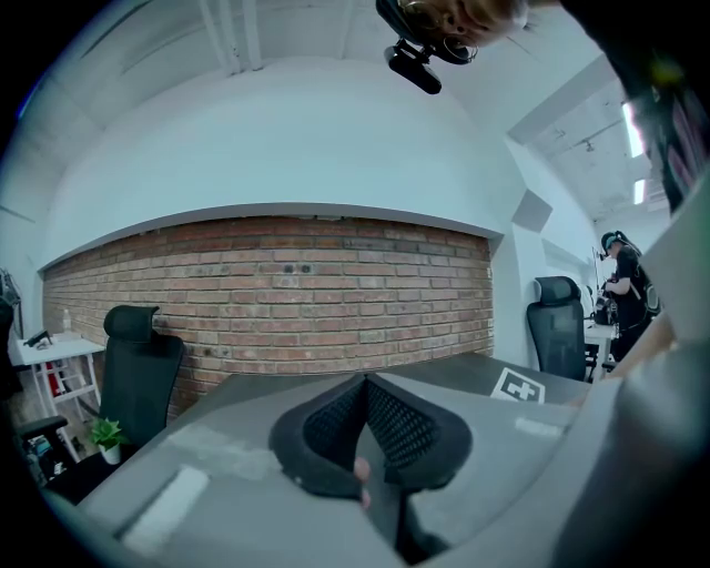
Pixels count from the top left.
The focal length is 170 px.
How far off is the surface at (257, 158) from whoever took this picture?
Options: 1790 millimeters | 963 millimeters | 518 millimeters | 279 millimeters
518 millimeters
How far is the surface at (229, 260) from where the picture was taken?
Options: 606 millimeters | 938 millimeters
606 millimeters
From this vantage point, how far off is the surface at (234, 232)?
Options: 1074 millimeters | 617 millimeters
617 millimeters
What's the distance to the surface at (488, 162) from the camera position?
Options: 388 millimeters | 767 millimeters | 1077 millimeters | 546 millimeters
767 millimeters
